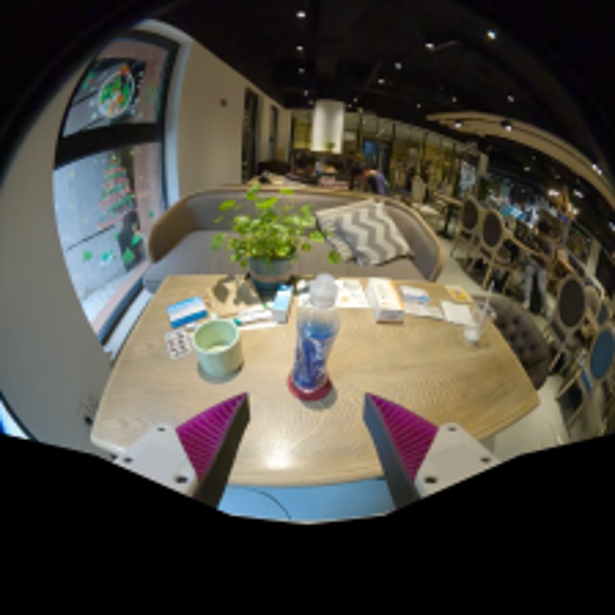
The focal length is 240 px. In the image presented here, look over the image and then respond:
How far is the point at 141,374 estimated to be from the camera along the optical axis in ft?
1.411

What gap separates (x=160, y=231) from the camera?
1.206 meters

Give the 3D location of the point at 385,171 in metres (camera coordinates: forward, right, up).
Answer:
(5.501, 2.070, 3.632)

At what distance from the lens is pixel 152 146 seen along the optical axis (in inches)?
44.86

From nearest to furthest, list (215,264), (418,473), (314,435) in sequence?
(418,473) < (314,435) < (215,264)

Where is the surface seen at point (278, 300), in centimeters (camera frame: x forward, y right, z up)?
(62.7, -8.0, 1.5)

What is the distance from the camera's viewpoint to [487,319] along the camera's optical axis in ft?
1.822

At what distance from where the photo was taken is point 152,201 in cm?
138.5

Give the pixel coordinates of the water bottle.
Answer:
(317,347)

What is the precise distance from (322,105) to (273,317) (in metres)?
5.356

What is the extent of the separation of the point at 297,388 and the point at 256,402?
0.086 meters

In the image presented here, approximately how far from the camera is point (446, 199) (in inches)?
142.06

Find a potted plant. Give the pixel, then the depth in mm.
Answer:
[267, 237], 601 mm

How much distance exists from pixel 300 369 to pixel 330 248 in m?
1.227

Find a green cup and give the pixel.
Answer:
(221,347)

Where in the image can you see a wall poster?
(108,199)

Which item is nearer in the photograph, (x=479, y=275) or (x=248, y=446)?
(x=248, y=446)

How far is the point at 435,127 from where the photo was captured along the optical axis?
4.250 meters

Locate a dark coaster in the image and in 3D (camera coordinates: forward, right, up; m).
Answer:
[314,391], at (0.451, 0.010, -0.167)

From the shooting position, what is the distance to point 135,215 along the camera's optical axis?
1213 millimetres

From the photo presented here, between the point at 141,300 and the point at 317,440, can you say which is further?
the point at 141,300

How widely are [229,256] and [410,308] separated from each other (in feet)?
3.204
